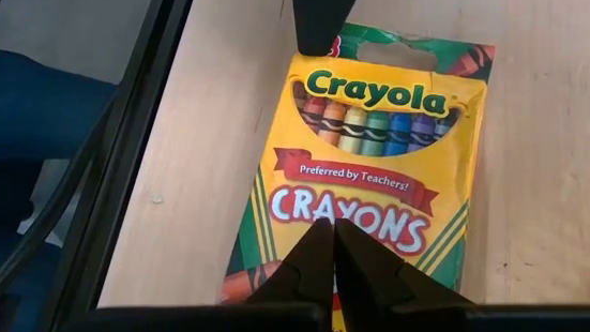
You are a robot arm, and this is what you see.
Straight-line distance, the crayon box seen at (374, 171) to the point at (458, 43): 6.2 cm.
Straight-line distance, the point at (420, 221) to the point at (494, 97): 5.5 cm.
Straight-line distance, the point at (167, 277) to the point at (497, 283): 10.9 cm.
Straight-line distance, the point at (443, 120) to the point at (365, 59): 3.8 cm.
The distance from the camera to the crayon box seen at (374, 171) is 11.5 cm.
